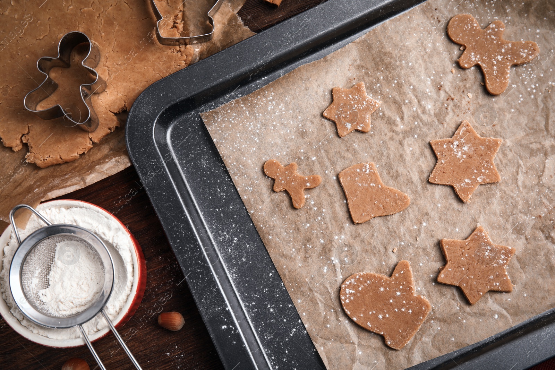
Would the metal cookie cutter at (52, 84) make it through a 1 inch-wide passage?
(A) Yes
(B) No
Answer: (B)
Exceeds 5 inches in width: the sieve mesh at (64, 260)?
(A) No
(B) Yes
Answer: (A)
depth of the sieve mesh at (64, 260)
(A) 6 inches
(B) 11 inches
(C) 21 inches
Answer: (B)
